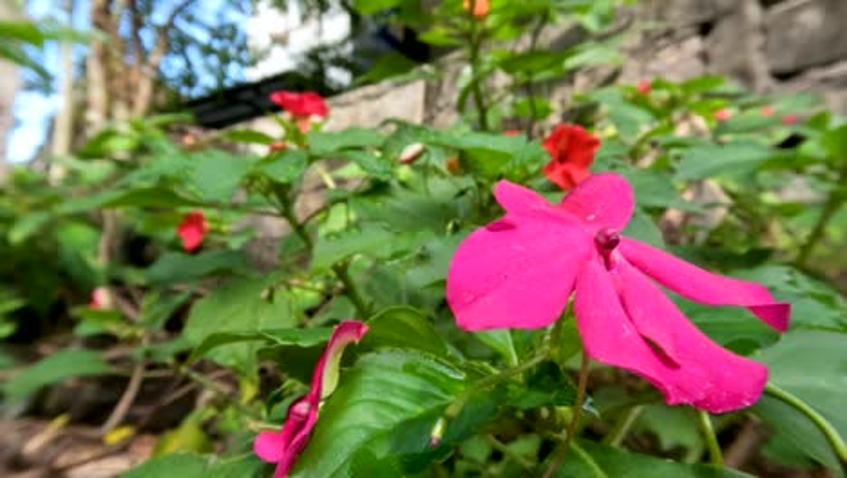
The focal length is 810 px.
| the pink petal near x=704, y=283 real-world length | 28 mm |
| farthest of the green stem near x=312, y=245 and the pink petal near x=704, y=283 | the green stem |
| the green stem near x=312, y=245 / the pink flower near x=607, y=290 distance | 145 mm |
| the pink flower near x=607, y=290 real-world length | 47 mm |
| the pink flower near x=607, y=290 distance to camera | 117 mm |
